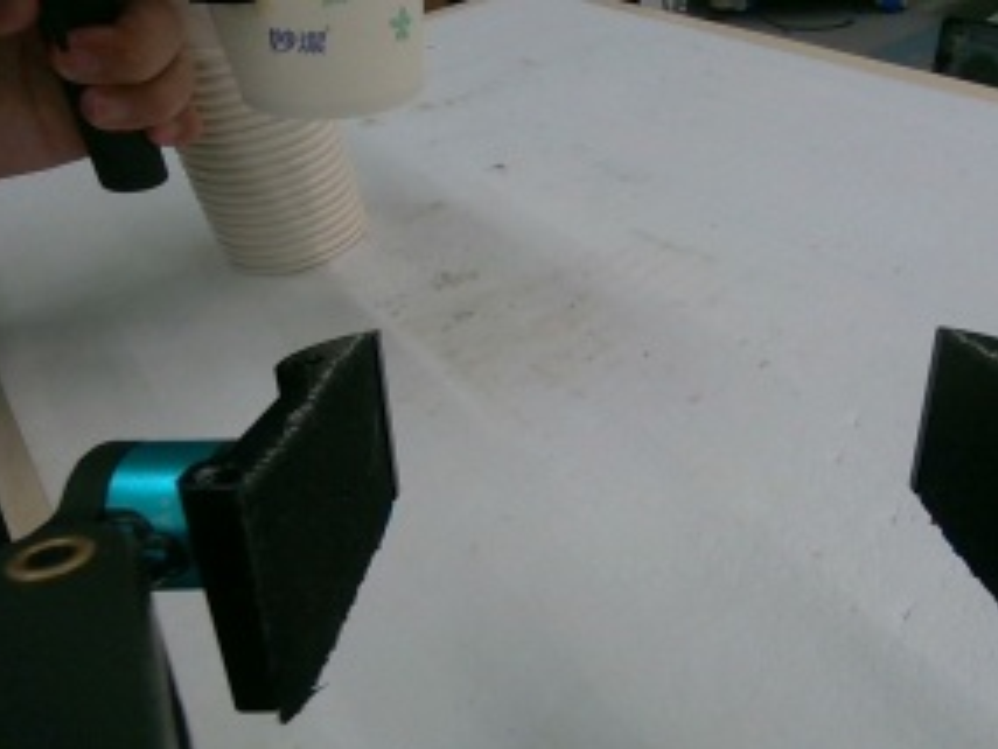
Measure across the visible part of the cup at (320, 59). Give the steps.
Real size: about 5.1 cm
Endpoints: (229, 59), (421, 59)
Size in the image = 421 - 229 = 192 px
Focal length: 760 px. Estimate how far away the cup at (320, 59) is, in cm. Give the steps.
Depth = focal length * real size / size in the image = 760 * 5.1 / 192 = 20.2 cm
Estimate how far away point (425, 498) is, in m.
0.248
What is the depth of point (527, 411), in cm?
27.5
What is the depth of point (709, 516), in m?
0.233
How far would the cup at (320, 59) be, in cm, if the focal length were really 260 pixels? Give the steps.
Depth = focal length * real size / size in the image = 260 * 5.1 / 192 = 6.9 cm
